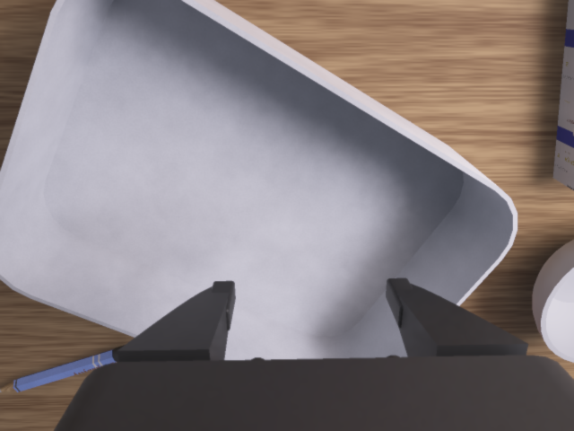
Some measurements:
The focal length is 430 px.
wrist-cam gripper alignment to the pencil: left 6 inches; down 5 inches
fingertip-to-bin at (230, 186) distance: 4 inches
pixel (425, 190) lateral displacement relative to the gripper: right 3 inches
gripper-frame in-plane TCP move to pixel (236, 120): left 1 inch; up 2 inches
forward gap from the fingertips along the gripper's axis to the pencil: 4 inches
